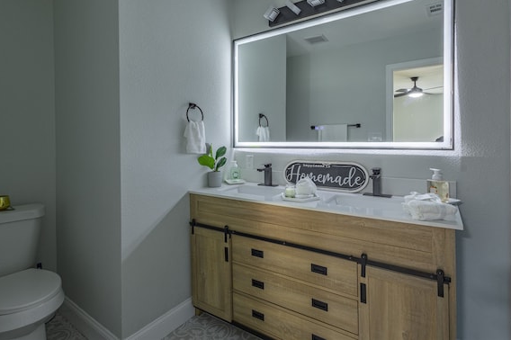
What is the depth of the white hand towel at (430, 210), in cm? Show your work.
Edges: (405, 208), (457, 212)
Actual size: about 21.5 cm
Size in pixels = sqrt((457 - 405)^2 + (212 - 208)^2) = 52 px
Focal length: about 270 px
Depth = focal length * actual size / size in pixels = 270 * 21.5 / 52 = 111.6 cm
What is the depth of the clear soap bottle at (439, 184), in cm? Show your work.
Edges: (440, 169), (440, 199)
Actual size: about 15.4 cm
Size in pixels = 199 - 169 = 30 px
Depth = focal length * actual size / size in pixels = 270 * 15.4 / 30 = 138.6 cm
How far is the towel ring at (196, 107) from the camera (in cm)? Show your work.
Edges: (189, 102), (188, 121)
Actual size: about 14.1 cm
Size in pixels = sqrt((189 - 188)^2 + (121 - 102)^2) = 19 px
Depth = focal length * actual size / size in pixels = 270 * 14.1 / 19 = 200.4 cm
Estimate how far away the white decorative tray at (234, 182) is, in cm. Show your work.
Edges: (224, 182), (245, 181)
Actual size: about 16.5 cm
Size in pixels = sqrt((245 - 224)^2 + (182 - 181)^2) = 21 px
Depth = focal length * actual size / size in pixels = 270 * 16.5 / 21 = 212.1 cm
